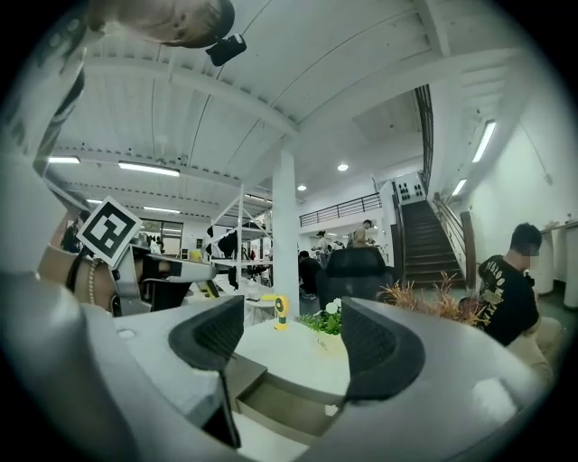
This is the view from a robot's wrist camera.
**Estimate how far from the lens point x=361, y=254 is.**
76.3 centimeters

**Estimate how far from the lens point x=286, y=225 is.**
175.1 centimeters

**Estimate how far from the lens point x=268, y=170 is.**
228.9 centimeters

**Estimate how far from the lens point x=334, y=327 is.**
38.4 centimeters

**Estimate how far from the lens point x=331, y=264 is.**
83.6 centimeters

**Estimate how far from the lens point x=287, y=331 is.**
52.8 centimeters

